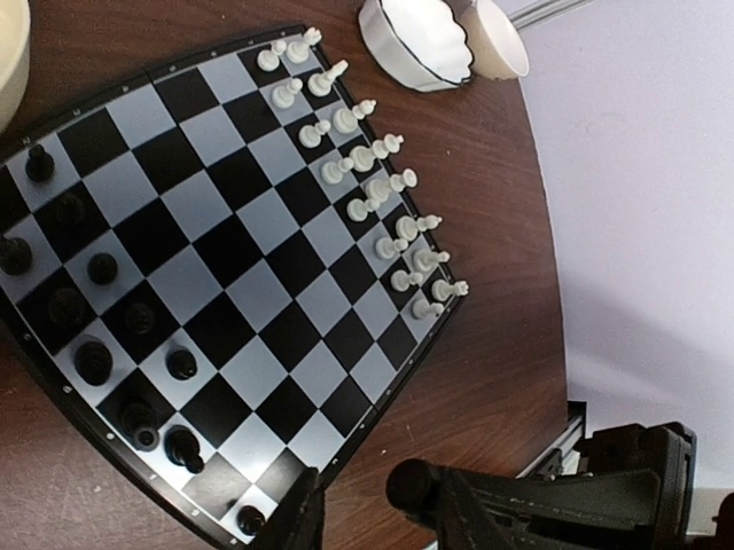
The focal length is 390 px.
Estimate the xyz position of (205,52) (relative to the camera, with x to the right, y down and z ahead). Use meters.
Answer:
(-0.111, -0.151, 0.201)

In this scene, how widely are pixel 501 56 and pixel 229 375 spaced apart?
1.402 feet

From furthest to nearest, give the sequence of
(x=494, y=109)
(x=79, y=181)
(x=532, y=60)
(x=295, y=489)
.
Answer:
(x=532, y=60) > (x=494, y=109) > (x=79, y=181) > (x=295, y=489)

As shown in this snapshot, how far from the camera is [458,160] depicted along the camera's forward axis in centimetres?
39.5

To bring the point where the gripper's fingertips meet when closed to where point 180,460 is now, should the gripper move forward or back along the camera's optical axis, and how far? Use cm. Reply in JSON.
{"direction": "forward", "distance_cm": 7.0}

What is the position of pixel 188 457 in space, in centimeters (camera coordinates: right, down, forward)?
(-9.5, 8.6, 16.5)

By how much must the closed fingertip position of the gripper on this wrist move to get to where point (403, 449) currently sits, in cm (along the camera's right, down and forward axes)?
(2.0, 8.2, 20.7)

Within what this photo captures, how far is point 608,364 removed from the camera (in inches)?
21.42

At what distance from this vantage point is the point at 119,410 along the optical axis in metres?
0.155

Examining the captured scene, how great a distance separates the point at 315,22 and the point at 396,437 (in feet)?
1.185

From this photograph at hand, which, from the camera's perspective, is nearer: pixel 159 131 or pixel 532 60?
pixel 159 131

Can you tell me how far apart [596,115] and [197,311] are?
0.640 meters

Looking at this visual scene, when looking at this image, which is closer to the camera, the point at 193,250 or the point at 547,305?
the point at 193,250

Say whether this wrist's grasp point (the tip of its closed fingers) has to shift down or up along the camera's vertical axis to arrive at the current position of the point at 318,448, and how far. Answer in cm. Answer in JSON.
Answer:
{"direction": "down", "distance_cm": 5.1}

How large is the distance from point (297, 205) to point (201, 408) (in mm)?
135

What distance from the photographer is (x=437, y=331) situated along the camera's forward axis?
12.47 inches

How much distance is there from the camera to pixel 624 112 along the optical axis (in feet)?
1.604

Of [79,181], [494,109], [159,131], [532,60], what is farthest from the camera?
[532,60]

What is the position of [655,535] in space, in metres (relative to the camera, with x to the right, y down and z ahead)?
(0.093, 0.083, 0.087)

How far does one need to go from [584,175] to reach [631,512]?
0.589 m

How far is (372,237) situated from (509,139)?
334 mm

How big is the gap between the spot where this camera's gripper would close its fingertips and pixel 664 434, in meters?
0.107

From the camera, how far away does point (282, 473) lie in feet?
0.691

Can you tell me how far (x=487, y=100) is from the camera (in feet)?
1.528

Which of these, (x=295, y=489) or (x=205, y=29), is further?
(x=205, y=29)

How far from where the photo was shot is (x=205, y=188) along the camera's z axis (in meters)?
0.199

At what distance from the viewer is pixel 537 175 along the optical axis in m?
0.542
